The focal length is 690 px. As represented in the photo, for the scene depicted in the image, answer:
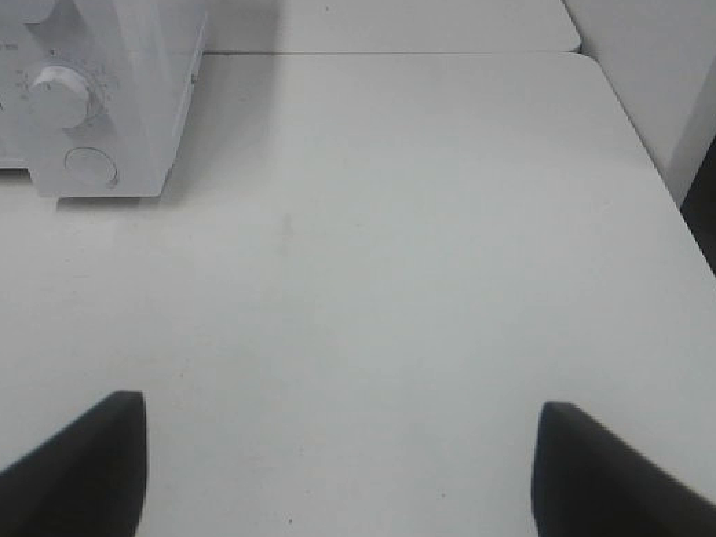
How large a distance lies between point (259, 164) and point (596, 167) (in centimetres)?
25.9

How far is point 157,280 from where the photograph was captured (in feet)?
1.47

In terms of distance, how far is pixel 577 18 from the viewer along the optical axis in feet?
2.24

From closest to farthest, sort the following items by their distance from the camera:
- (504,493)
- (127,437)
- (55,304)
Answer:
(127,437)
(504,493)
(55,304)

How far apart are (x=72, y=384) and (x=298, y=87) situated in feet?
1.08

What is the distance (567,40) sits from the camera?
65.9cm

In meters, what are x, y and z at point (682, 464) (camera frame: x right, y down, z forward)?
(0.167, 0.101, 0.360)

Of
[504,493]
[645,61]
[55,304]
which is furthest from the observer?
[645,61]

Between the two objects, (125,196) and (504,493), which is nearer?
(504,493)

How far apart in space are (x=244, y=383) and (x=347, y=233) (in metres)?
0.14

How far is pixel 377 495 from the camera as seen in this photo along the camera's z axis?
348 mm

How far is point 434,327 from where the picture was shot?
422mm

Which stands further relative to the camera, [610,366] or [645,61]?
[645,61]

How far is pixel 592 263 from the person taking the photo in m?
0.46

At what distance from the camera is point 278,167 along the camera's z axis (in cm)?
53.0

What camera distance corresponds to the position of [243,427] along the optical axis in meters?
0.37

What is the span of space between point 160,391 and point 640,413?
266 mm

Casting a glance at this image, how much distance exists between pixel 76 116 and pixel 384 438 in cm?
26.8

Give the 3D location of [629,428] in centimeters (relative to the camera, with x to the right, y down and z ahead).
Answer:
(14.6, 8.6, 37.4)

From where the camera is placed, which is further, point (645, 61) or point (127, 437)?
point (645, 61)

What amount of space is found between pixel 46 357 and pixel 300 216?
189 millimetres

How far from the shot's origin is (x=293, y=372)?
0.40m

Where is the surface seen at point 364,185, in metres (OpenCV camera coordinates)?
(0.005, -0.063, 0.516)
